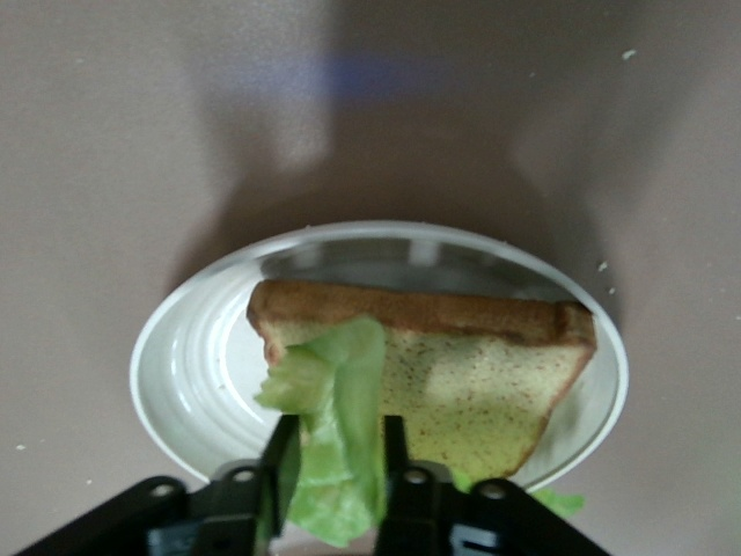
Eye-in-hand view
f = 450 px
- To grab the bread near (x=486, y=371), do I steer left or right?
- right
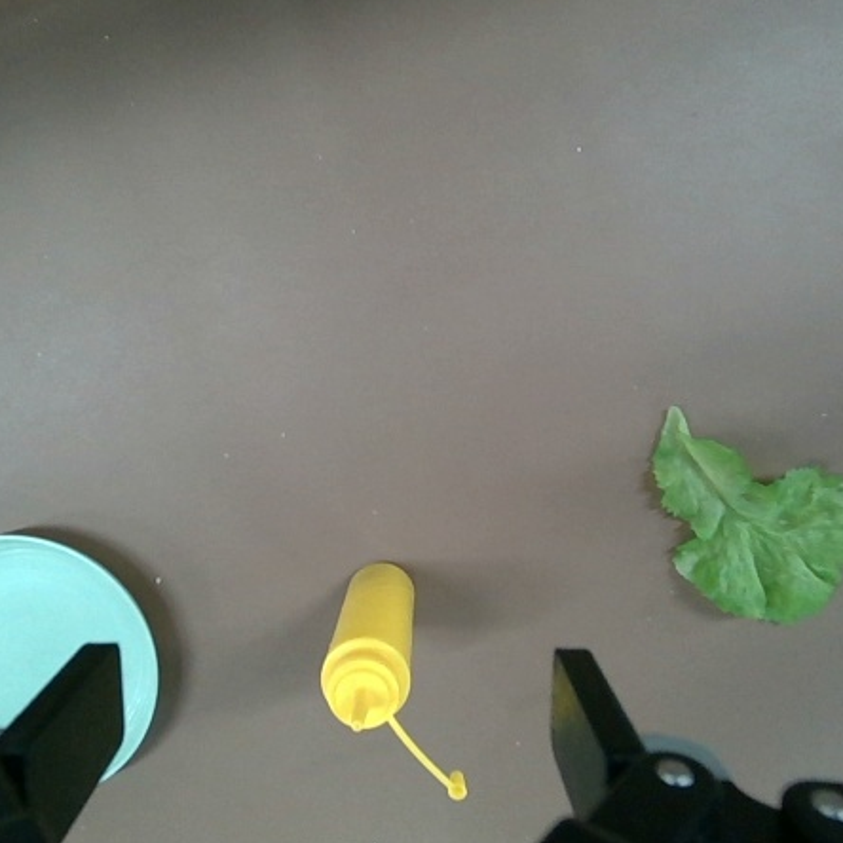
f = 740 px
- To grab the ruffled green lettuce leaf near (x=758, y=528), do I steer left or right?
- right
